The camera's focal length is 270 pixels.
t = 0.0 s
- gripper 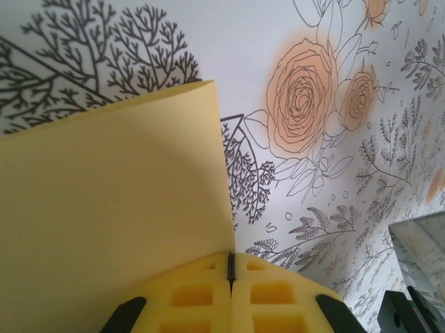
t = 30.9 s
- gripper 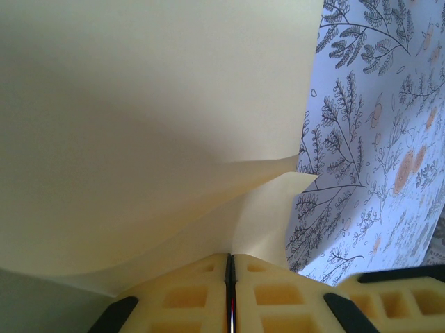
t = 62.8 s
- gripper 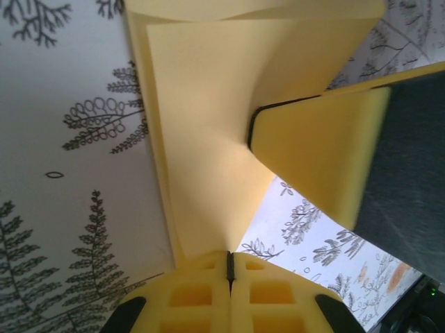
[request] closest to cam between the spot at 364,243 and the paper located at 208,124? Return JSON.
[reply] {"answer": "paper located at 208,124"}
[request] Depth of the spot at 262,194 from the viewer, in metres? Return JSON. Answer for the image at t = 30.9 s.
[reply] {"answer_m": 0.097}
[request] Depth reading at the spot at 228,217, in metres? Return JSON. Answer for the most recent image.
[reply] {"answer_m": 0.098}
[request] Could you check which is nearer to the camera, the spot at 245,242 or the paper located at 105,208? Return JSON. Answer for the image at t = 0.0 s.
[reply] {"answer": "paper located at 105,208"}
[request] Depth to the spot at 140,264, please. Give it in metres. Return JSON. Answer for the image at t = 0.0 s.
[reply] {"answer_m": 0.071}
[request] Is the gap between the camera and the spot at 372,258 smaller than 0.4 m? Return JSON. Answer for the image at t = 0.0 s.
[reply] {"answer": true}
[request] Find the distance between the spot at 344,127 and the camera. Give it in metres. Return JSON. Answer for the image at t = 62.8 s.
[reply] {"answer_m": 0.064}
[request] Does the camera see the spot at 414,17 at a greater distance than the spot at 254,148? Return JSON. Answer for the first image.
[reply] {"answer": true}
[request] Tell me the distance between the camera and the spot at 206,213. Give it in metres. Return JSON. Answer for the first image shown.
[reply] {"answer_m": 0.080}
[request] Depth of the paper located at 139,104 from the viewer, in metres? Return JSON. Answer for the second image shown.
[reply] {"answer_m": 0.057}
